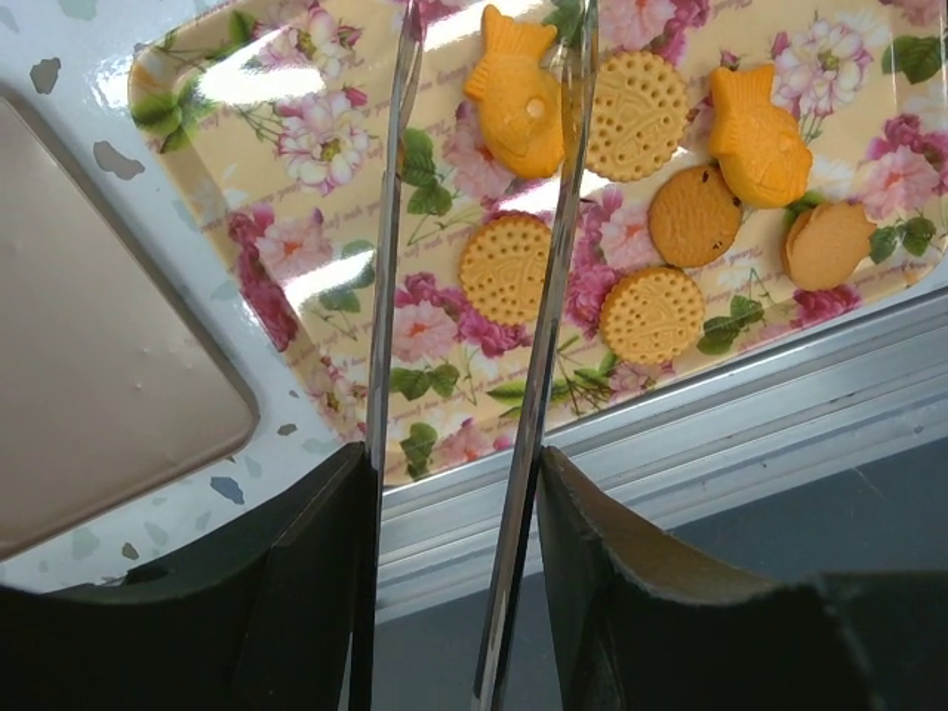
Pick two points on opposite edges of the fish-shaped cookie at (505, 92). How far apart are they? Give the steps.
True size ≈ 3.6 cm
Endpoints: (466, 95), (560, 89)
Apparent size = √((560 - 466)² + (95 - 89)²) = 94 px
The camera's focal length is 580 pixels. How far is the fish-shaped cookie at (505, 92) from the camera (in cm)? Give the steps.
Distance = focal length × true size / apparent size = 580 × 3.6 / 94 = 22.2 cm
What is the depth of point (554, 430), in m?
0.303
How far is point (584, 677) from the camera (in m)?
0.084
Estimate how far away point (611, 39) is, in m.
0.222
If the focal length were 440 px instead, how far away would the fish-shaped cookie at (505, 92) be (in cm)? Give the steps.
Distance = focal length × true size / apparent size = 440 × 3.6 / 94 = 16.9 cm
